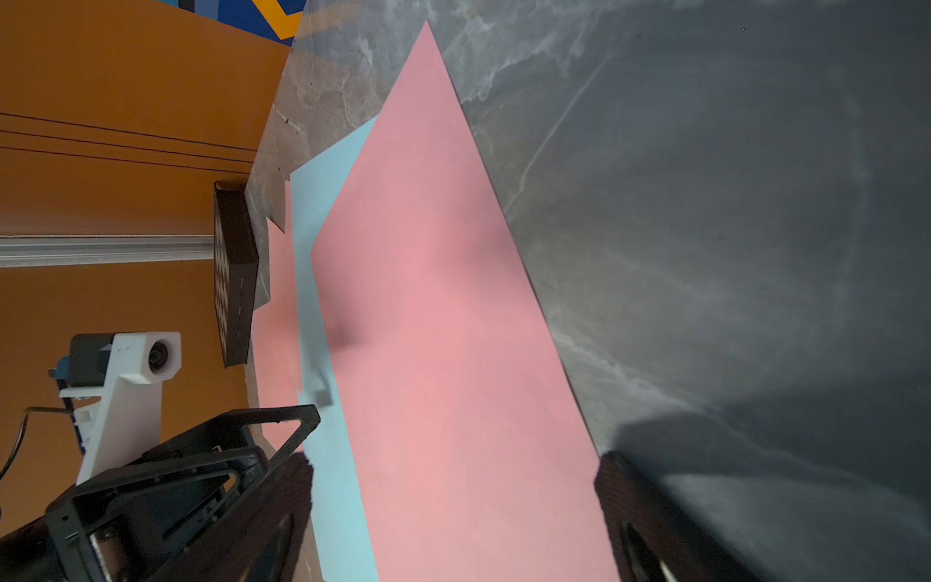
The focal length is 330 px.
In the wrist camera image, what side-to-side and up-down translation aligns the tool tip with the light blue paper @ (337, 514) (cm)? Count right and down as positive.
-11.1, 22.5
How far should the hand move laterally to line up with the pink sheet @ (473, 451) (cm)? Use signs: + is right.
0.7
Looking down the gripper's axis, how far ahead of the tips is the light blue paper @ (337, 514) (cm)?
11.8
